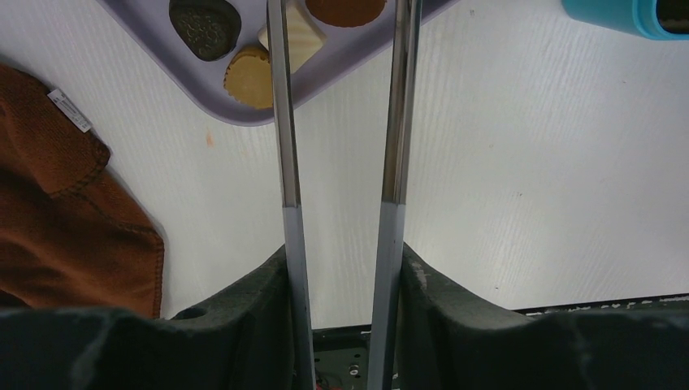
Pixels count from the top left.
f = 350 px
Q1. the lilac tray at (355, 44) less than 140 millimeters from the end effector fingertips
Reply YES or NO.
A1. YES

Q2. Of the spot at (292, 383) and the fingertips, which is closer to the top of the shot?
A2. The fingertips

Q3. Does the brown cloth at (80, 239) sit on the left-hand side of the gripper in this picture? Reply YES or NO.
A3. YES

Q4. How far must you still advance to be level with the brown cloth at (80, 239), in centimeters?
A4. 4.0 centimeters

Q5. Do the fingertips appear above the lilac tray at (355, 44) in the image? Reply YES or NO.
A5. NO

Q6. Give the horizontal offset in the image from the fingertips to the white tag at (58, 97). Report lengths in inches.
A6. Left 6.0 inches

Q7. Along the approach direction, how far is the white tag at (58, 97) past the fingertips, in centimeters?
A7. 8.0 centimeters

